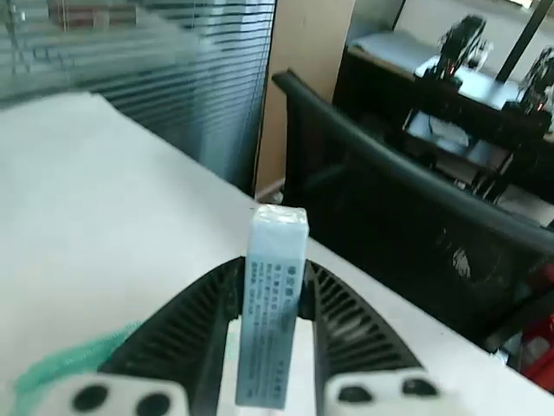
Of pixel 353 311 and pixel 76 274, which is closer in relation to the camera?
pixel 353 311

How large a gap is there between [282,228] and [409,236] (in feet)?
1.609

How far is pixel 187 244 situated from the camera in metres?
0.513

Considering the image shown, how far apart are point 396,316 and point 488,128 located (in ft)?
3.388

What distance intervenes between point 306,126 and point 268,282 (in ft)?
1.491

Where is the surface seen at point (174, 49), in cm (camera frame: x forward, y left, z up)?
(96.2, 27.1, 38.9)

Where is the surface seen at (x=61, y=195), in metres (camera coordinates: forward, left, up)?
(0.521, 0.297, 0.017)

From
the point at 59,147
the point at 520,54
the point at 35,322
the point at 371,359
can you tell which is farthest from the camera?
the point at 520,54

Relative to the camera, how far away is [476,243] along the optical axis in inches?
20.26

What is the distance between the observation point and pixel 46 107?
656mm

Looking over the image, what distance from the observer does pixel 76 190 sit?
535 millimetres

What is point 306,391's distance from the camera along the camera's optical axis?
1.328 feet

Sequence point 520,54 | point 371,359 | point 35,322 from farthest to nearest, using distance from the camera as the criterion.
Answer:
point 520,54 > point 35,322 > point 371,359

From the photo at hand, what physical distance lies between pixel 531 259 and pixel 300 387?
1.073ft

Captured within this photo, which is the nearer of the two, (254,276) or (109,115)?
(254,276)

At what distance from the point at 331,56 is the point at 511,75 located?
0.772 meters

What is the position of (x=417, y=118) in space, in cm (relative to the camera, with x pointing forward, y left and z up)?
(142.0, -48.2, 32.6)

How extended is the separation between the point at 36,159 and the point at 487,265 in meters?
0.650

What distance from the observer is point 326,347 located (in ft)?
0.300

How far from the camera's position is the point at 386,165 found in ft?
1.566

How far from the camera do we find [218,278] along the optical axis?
119 mm

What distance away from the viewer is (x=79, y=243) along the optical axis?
1.544 ft

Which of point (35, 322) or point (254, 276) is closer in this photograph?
point (254, 276)
